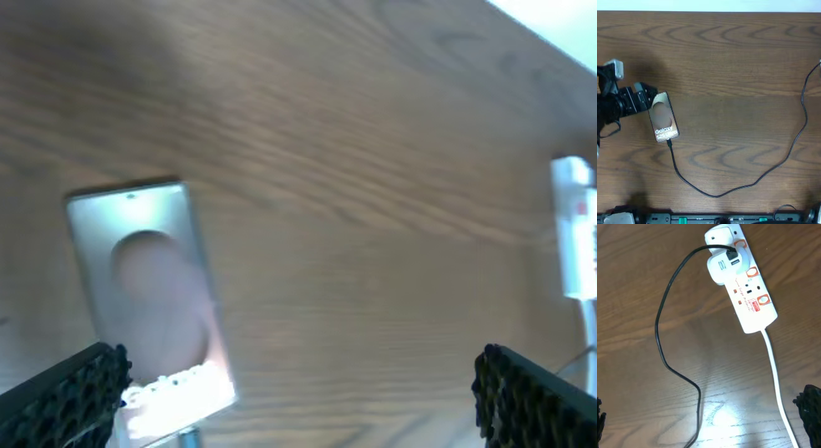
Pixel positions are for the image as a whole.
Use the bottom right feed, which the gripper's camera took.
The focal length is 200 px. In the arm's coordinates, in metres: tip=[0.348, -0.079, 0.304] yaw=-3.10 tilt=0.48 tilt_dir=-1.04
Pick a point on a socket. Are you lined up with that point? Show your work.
Socket: pixel (747, 292)
Spot straight below the gripper: (730, 351)
Gap right in the picture ≈ 0.031 m
Gap up in the picture ≈ 0.111 m
Picture right, in the arm's axes = (cos(yaw), sin(yaw)) = (cos(-3.10), sin(-3.10)) = (-0.999, -0.042)
Picture up, in the arm's axes = (-sin(yaw), cos(yaw)) = (0.042, -0.999)
Move = gap right × picture right + gap up × picture up = 0.031 × (-0.999, -0.042) + 0.111 × (0.042, -0.999) = (-0.026, -0.112) m
Target = tip + move = (0.348, -0.079) + (-0.026, -0.112) = (0.322, -0.191) m
Distance to move = √((-0.026)² + (-0.112)²) = 0.115 m
Lined up (within 0.02 m)? 0.115 ≥ 0.02, so no
